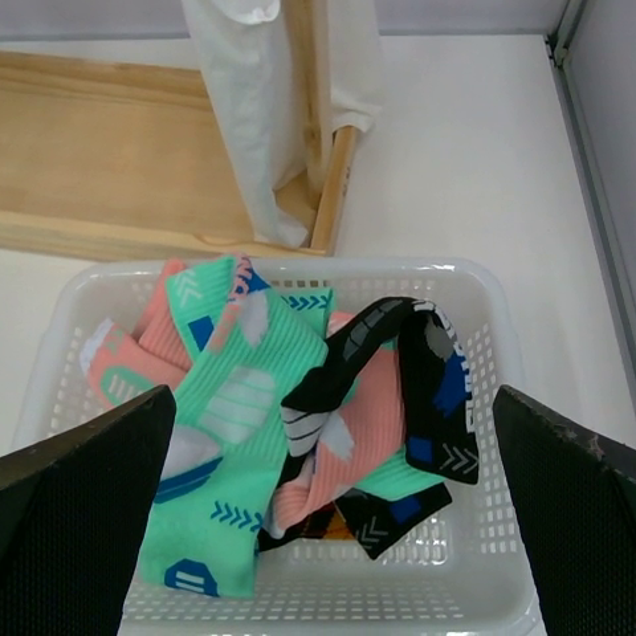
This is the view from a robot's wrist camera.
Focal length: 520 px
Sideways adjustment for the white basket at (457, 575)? 8.9 centimeters to the right
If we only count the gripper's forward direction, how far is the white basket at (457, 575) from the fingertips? about 2.3 centimeters
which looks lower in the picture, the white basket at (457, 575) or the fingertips the white basket at (457, 575)
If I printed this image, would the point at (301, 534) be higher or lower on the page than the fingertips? lower
